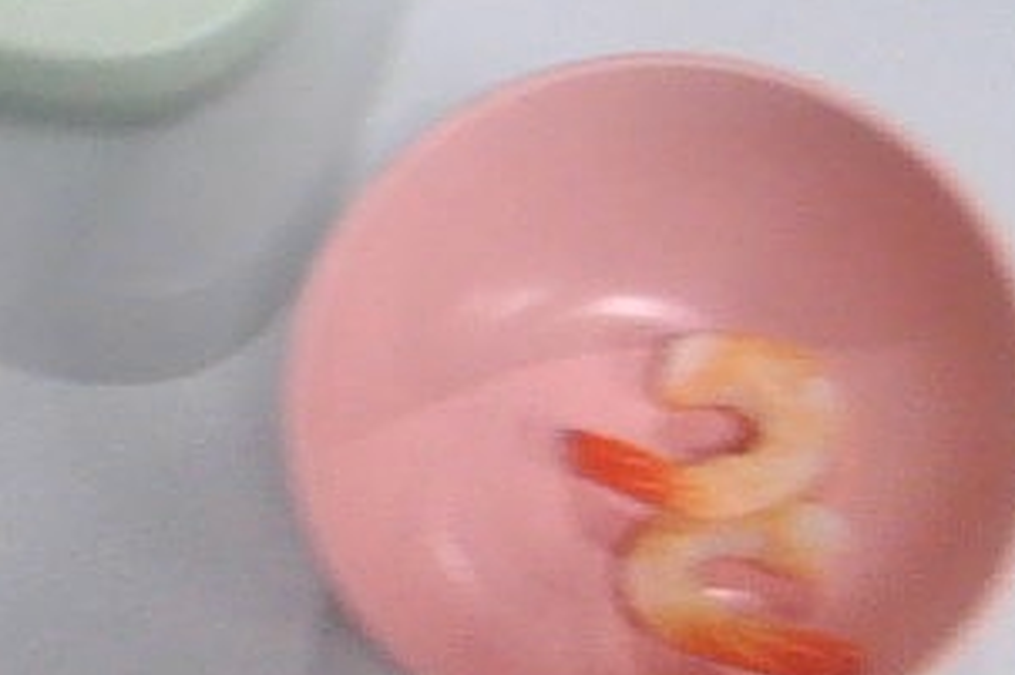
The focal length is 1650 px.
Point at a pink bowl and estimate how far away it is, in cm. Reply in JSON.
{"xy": [623, 203], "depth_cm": 33.8}
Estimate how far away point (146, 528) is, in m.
0.350
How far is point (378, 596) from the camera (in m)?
0.303
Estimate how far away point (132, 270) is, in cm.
36.8
